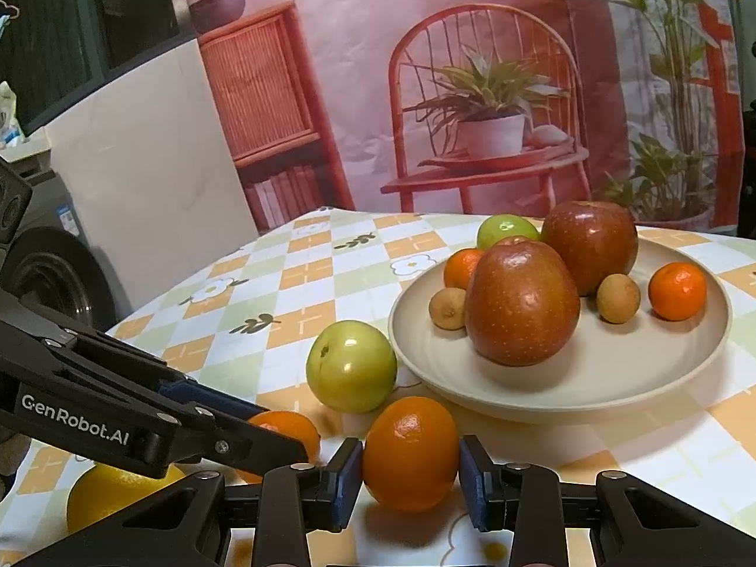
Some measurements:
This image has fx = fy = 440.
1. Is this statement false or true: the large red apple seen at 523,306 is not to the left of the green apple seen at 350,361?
true
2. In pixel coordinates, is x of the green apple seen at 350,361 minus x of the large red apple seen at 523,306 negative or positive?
negative
